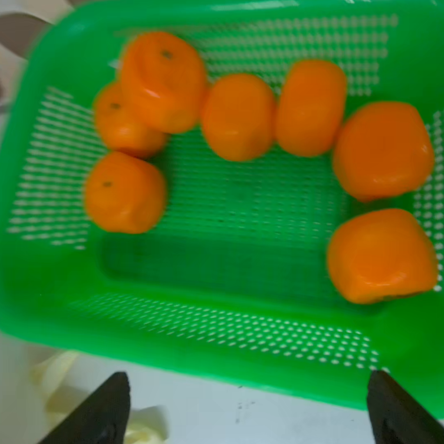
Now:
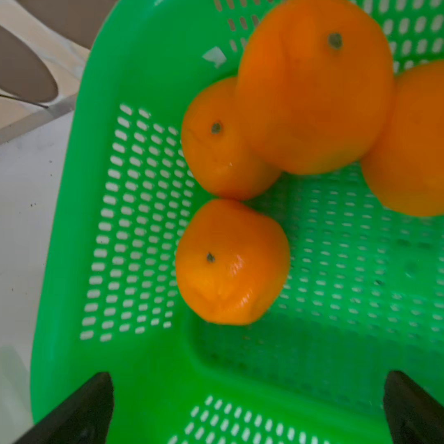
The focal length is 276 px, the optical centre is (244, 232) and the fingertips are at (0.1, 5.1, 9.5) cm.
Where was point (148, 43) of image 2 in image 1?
[72, 55]
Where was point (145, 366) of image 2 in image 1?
[60, 268]
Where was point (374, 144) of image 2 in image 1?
[197, 114]
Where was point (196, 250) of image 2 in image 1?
[98, 180]
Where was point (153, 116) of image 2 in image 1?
[72, 98]
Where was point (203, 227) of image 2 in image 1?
[104, 166]
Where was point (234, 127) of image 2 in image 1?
[124, 106]
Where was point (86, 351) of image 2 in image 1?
[13, 244]
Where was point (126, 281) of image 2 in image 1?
[47, 203]
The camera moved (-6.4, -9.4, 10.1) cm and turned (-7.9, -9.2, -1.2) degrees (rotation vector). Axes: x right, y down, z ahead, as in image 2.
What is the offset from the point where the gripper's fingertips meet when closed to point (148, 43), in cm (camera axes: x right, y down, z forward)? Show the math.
In image 1: (72, 55)
Lens distortion: small, but non-square pixels can throw off triangulation
Depth by eye ≈ 15.8 cm
Right of the camera ≈ -5.5 cm
Down from the camera ≈ -10.1 cm
From the fingertips = (right, down, depth) - fingertips = (-5.5, -10.1, 15.8) - (0.1, 5.1, 9.5) = (-5.6, -15.2, 6.3) cm
If I closed now, would that point be between the fingertips? no
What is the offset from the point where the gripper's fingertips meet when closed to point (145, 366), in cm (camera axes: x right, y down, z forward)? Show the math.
In image 1: (60, 268)
Lens distortion: small
Without the rotation = (60, 268) rotated by (7.9, 9.2, 1.2) degrees = (119, 225)
Shift in y = 225 - 366 = -141 px
Pixels from centre = 225 - 232 = -7 px
Depth = (focal length · move down - pixels from centre · move ahead) / shift = (276 · (-9.4) - (-7) · 10.1) / (-141) = (-2594.4 - (-70.7)) / (-141) = -2523.7 / (-141) = 17.9 cm
Right of the camera ≈ -6.5 cm
Down from the camera ≈ 8.1 cm
From the fingertips = (right, down, depth) - fingertips = (-6.5, 8.1, 17.9) - (0.1, 5.1, 9.5) = (-6.6, 3.0, 8.4) cm
If I closed now, would that point be between the fingertips? no
